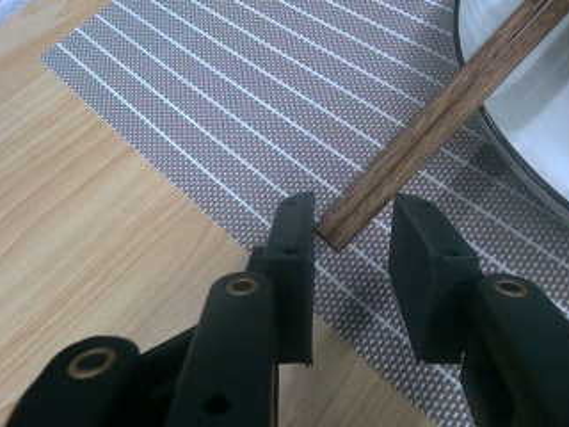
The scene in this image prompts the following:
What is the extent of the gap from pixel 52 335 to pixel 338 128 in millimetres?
129

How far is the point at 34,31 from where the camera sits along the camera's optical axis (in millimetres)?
223

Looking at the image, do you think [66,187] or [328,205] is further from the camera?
[66,187]

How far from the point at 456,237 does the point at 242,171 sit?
0.10 meters

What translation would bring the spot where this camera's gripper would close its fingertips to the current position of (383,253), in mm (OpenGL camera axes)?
(14, -6, -16)

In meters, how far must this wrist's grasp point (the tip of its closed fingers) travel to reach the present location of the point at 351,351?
0.04

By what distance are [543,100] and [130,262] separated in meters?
0.16

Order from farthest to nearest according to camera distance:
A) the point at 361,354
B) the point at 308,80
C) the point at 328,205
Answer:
the point at 308,80
the point at 328,205
the point at 361,354

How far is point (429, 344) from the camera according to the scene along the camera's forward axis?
7.7 cm

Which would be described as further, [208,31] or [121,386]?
[208,31]

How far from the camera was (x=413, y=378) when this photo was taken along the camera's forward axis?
0.364 ft

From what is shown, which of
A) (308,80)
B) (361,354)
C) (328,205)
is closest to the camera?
(361,354)

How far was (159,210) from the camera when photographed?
15.5cm

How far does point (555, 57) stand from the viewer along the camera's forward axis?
13.4cm

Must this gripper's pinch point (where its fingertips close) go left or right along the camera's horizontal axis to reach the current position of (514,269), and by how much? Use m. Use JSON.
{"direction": "right", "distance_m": 0.054}

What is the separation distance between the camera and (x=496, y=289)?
0.219ft

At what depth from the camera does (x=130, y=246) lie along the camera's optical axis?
15.1 centimetres

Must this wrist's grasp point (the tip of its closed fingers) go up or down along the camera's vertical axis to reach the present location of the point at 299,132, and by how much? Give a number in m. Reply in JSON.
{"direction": "up", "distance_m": 0.040}

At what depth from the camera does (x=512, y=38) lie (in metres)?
0.09

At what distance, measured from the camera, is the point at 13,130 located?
192mm

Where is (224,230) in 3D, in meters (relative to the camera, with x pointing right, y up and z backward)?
(-0.022, -0.006, -0.145)

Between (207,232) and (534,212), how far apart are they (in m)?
0.12

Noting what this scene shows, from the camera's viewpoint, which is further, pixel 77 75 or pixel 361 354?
pixel 77 75

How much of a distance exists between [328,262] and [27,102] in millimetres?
171

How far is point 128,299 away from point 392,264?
0.313 feet

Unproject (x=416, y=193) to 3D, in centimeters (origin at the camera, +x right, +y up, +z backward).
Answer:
(4.7, 0.7, -13.4)

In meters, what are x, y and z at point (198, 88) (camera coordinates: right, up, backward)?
(-0.038, 0.057, -0.178)
